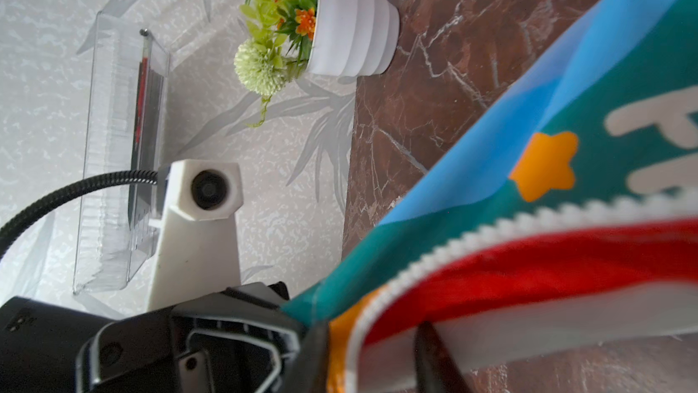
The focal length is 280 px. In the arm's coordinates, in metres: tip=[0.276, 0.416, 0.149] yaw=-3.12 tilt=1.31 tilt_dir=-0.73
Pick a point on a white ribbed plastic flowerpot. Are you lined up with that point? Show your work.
White ribbed plastic flowerpot: pixel (355, 41)
Spot straight below the gripper: (620, 305)
Gap right in the image: about -0.198 m
Gap up in the image: about 0.265 m
Image right, in the arm's axes = (cos(yaw), sin(yaw)) = (cos(-3.12), sin(-3.12)) = (-1.000, -0.022)
Image up, in the arm's axes = (-sin(yaw), cos(yaw)) = (0.022, -1.000)
Move = gap right * image right + gap up * image up = -0.198 * (-1.000, -0.022) + 0.265 * (0.022, -1.000) = (0.204, -0.261) m
Goal = tip + move = (0.276, 0.416) + (0.204, -0.261) = (0.480, 0.155) m
Distance to move = sqrt(0.204^2 + (-0.261)^2) = 0.331 m
Lined up (within 0.02 m)? 0.331 >= 0.02, so no
